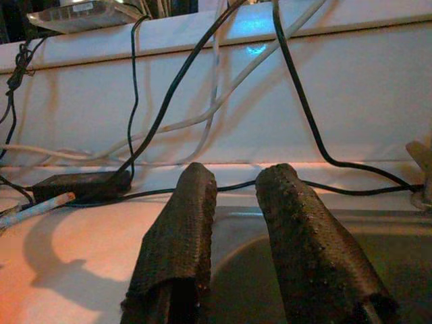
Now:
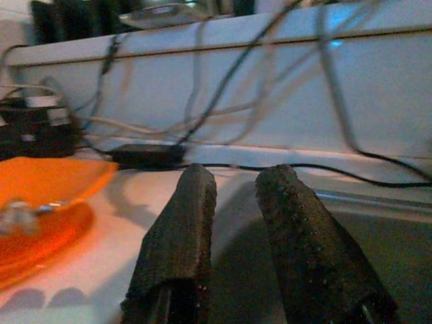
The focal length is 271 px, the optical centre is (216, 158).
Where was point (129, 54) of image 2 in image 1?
[48, 64]
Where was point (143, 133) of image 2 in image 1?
[77, 160]
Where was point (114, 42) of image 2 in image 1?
[25, 50]
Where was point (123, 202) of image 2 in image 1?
[52, 259]
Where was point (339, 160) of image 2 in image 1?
[308, 170]
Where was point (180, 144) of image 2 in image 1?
[126, 168]
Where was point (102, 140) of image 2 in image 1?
[24, 172]
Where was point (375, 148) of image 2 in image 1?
[344, 154]
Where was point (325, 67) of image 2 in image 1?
[284, 70]
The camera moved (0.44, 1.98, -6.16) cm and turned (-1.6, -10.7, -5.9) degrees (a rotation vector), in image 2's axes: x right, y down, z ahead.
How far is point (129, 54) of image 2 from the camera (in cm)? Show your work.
Same point in image 1: (48, 64)
Lens distortion: small
Without the rotation = (48, 64) rotated by (1.6, 10.7, 5.9) degrees = (120, 51)
Parallax in x = 120 − 129 = -9 px, too small to triangulate
Depth ≈ 48.4 cm
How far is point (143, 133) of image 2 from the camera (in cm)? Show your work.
Same point in image 1: (77, 160)
Lens distortion: small
Without the rotation = (77, 160) rotated by (1.6, 10.7, 5.9) degrees = (137, 142)
Parallax in y = 142 − 133 = 9 px, too small to triangulate
Depth ≈ 52.8 cm
